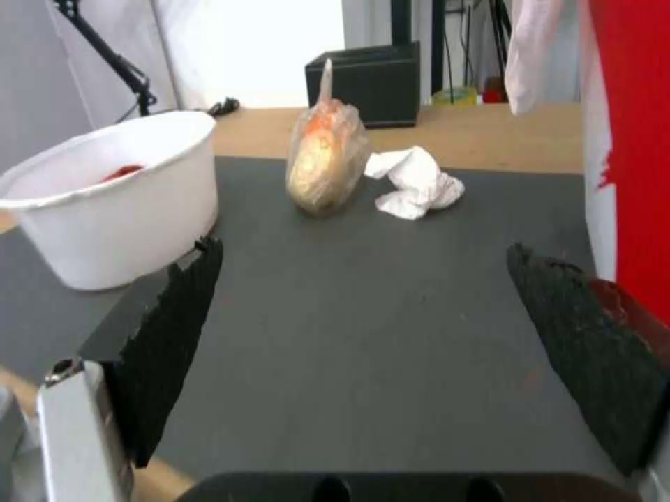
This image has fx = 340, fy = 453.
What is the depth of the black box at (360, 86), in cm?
61.3
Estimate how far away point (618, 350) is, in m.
0.076
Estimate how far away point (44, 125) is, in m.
0.999
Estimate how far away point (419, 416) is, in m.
0.215
